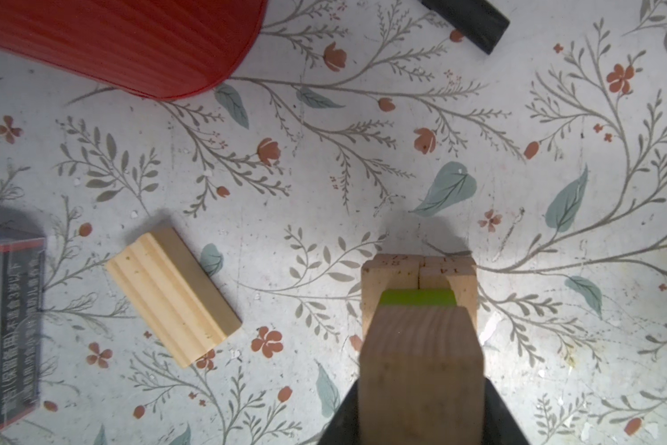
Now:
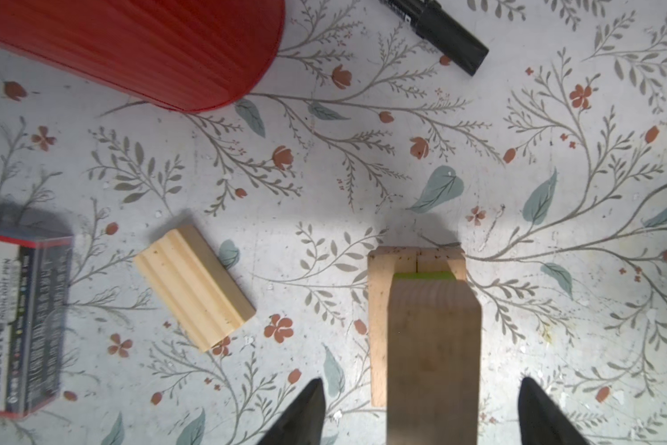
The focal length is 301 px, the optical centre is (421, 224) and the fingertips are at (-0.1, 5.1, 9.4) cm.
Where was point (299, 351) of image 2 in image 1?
[289, 368]
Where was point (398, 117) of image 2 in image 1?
[400, 104]
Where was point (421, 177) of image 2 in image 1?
[427, 175]
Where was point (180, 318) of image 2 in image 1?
[157, 330]
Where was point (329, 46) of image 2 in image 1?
[320, 20]
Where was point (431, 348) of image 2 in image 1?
[416, 410]
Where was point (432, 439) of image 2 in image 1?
out of view
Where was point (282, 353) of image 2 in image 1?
[271, 369]
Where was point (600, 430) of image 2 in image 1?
out of view
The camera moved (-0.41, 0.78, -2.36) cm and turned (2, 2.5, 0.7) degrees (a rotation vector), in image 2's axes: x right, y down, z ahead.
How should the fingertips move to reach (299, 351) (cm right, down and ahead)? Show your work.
In image 1: (289, 368)
Lens distortion: small
Without the rotation = (289, 368) rotated by (-2, -2.5, -0.7) degrees = (272, 386)
Parallax in y = 386 - 351 = 35 px
Pixels from centre = 386 - 224 = 162 px
Depth = (focal length * move down - pixels from centre * move ahead) / parallax = (301 * 0.78 - 162 * (-2.36)) / 35 = (234.78 - (-382.32)) / 35 = 617.1 / 35 = 17.6 cm
Right of the camera ≈ -7.2 cm
Down from the camera ≈ 7.0 cm
Offset = (right, down, depth) - fingertips = (-7.2, 7.0, 17.6) - (-0.1, 5.1, 9.4) = (-7.1, 1.9, 8.2) cm
Between the fingers? no
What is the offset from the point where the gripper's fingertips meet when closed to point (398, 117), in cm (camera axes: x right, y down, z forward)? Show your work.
In image 1: (400, 104)
Lens distortion: small
Without the rotation = (400, 104) rotated by (-2, -2.5, -0.7) degrees = (386, 116)
Parallax in x = 386 - 398 = -12 px
Pixels from centre = 386 - 421 = -35 px
Depth = (focal length * move right - pixels from centre * move ahead) / parallax = (301 * (-0.41) - (-35) * (-2.36)) / (-12) = (-123.41 - 82.6) / (-12) = -206.01 / (-12) = 17.2 cm
Right of the camera ≈ -1.3 cm
Down from the camera ≈ -5.7 cm
Offset = (right, down, depth) - fingertips = (-1.3, -5.7, 17.2) - (-0.1, 5.1, 9.4) = (-1.2, -10.8, 7.8) cm
Between the fingers? no
